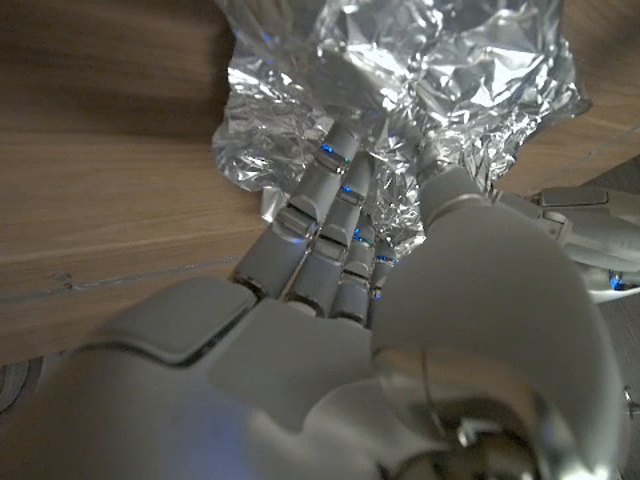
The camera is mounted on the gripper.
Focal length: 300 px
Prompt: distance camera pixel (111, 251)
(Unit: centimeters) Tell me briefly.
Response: The depth of pixel (111, 251) is 26.0 cm.

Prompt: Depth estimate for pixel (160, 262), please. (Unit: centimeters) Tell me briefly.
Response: Pixel (160, 262) is at a depth of 30.4 cm.

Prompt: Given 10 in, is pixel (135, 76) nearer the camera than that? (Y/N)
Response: Y

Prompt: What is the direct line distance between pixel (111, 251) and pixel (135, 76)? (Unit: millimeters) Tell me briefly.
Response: Between pixel (111, 251) and pixel (135, 76), the distance is 163 mm.

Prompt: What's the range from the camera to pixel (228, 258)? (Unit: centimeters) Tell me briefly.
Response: Relative to the camera, pixel (228, 258) sits at a depth of 34.7 cm.

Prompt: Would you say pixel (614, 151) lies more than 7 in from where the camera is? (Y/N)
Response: Y

